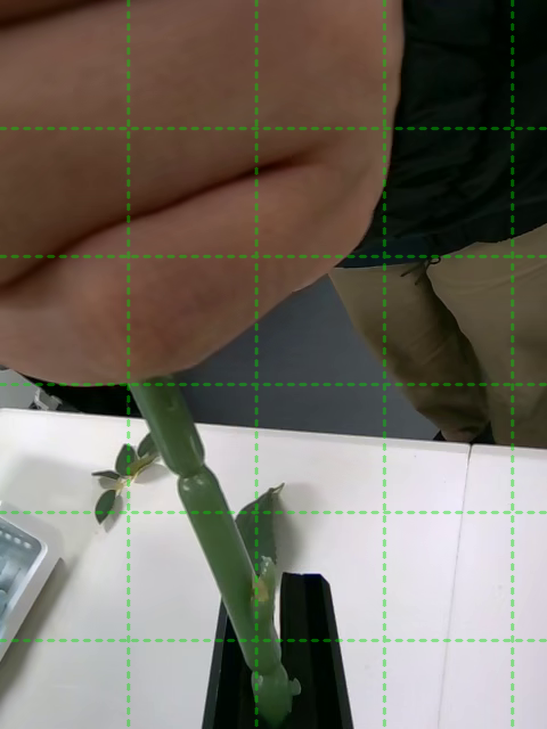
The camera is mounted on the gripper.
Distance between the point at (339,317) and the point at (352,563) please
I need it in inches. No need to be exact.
53 inches.
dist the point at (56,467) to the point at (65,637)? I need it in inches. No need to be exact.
10 inches.
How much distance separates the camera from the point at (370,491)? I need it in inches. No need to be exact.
17 inches.
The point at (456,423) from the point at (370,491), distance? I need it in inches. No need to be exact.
23 inches.
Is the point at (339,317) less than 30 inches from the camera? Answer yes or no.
No.
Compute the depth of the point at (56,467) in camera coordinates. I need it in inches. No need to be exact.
26 inches.
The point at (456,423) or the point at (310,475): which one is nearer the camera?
The point at (310,475).
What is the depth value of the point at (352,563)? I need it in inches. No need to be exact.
15 inches.
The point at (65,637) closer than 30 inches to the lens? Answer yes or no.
Yes.
